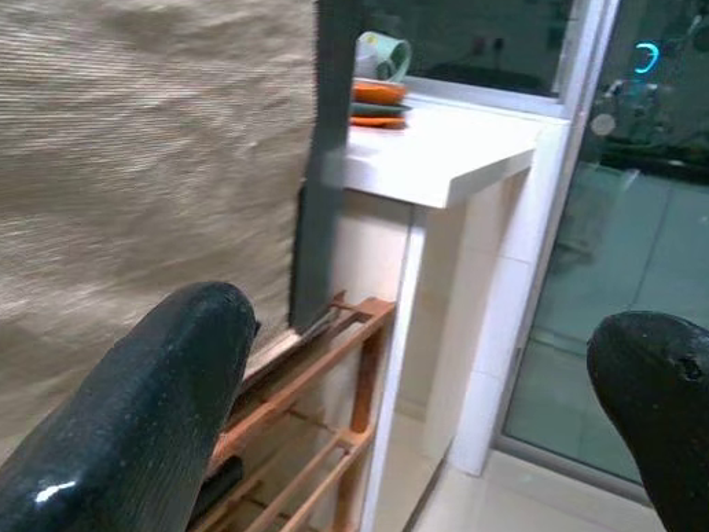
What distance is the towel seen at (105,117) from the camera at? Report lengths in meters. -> 0.264 m
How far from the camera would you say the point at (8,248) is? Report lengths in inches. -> 9.4 in
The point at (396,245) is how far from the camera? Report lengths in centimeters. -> 65.6 cm
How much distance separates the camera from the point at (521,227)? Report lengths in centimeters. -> 105.9 cm
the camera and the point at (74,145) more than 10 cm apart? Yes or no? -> yes
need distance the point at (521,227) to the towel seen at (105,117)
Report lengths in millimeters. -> 907 mm
